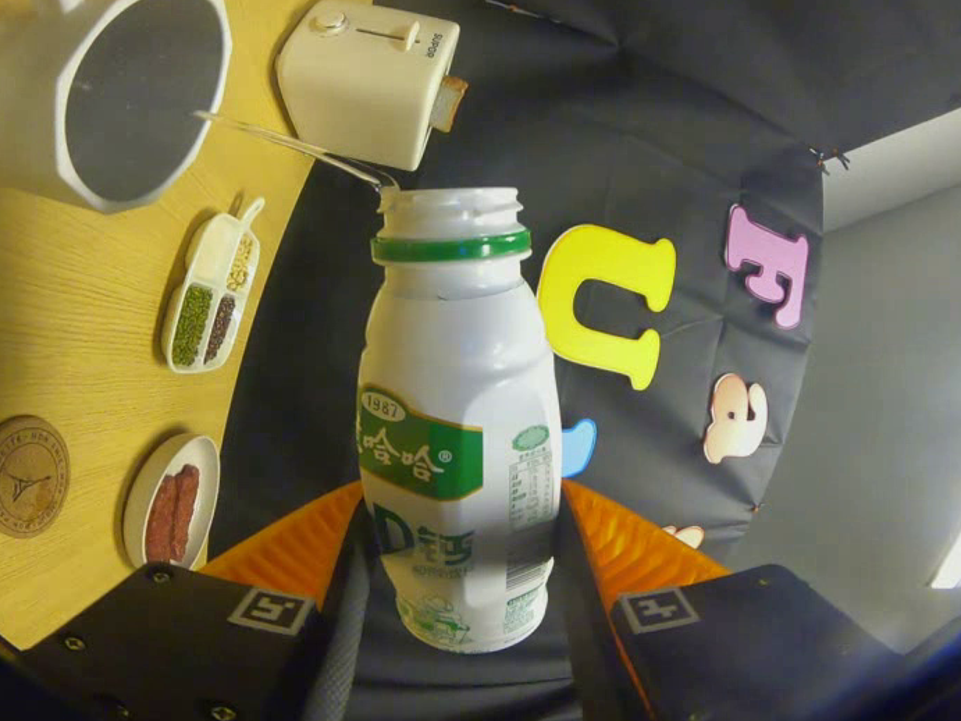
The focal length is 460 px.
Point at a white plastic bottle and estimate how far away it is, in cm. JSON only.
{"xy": [456, 397], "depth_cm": 9.9}
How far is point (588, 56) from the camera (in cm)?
109.5
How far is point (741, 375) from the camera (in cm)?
103.4
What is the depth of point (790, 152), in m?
1.29
